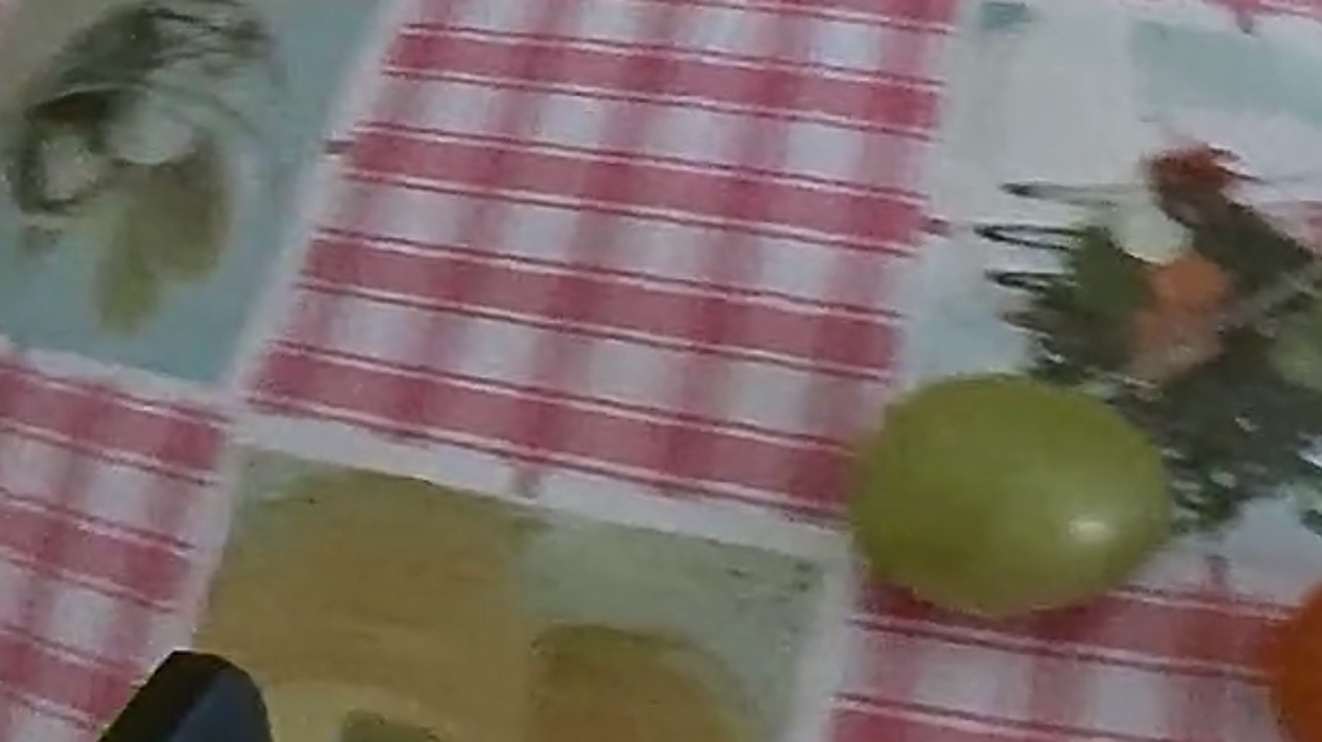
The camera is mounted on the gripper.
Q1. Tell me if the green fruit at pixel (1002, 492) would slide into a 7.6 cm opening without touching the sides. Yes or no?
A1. yes

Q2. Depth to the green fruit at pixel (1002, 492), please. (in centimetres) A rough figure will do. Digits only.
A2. 20

